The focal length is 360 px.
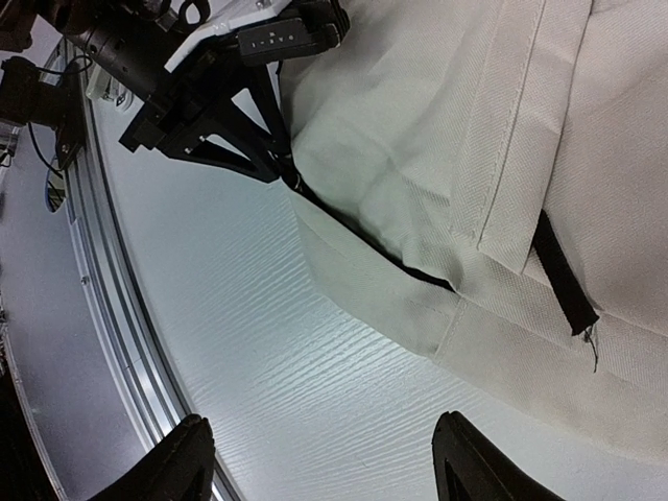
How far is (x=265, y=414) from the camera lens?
0.912 feet

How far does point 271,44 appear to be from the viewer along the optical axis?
0.149 metres

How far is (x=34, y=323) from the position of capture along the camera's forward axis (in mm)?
467

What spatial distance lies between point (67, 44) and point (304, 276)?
64.1 centimetres

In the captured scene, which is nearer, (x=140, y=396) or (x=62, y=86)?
(x=140, y=396)

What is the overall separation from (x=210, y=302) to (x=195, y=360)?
61 mm

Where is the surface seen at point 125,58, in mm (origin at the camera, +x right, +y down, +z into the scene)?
(-114, -110, 163)

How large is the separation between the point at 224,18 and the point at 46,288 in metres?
0.514

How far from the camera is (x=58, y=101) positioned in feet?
1.302

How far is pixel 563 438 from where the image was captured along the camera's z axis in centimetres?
18.4

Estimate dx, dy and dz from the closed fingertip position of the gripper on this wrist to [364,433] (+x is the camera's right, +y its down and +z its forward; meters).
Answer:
(0.026, 0.084, 0.149)

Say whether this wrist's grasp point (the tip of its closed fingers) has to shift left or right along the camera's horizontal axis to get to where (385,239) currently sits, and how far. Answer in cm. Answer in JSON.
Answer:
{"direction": "right", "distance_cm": 2.8}

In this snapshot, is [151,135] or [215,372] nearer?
[151,135]

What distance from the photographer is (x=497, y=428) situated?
0.204 meters

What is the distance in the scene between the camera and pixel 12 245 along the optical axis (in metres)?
0.533

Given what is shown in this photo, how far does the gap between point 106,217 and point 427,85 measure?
370mm

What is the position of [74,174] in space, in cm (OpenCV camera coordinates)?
(-34.7, -10.5, 40.5)

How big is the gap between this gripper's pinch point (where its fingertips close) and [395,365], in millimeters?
152

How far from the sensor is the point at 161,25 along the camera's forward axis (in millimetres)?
164

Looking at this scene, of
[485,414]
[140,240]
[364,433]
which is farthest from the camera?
[140,240]

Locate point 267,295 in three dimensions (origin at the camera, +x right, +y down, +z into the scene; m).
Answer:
(-0.046, 0.035, 0.279)

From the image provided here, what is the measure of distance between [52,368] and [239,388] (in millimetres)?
395

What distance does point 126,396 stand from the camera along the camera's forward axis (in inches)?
13.25

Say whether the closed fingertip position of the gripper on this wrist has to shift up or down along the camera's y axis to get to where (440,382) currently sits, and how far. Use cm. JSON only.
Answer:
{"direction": "down", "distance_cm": 3.7}

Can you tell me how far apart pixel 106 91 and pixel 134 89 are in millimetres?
239

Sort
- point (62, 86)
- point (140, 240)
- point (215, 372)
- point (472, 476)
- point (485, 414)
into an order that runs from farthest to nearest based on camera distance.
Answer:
point (62, 86) > point (140, 240) > point (215, 372) > point (485, 414) > point (472, 476)

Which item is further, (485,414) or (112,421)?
(112,421)
